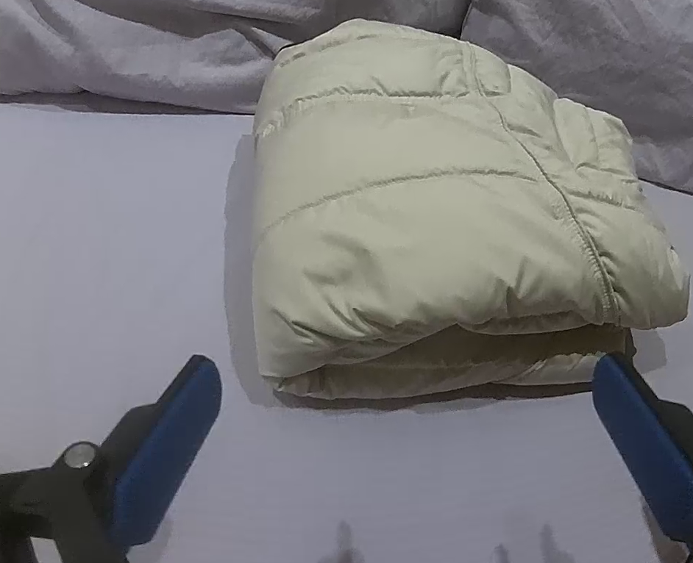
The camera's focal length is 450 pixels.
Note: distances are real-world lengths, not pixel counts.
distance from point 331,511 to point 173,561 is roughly 9.6 cm
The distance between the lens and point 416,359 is 26.7 cm.
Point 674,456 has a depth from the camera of 6.8 cm.
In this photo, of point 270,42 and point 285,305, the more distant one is point 270,42.
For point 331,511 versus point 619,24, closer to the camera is point 331,511.
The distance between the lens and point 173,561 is 20.5 cm.
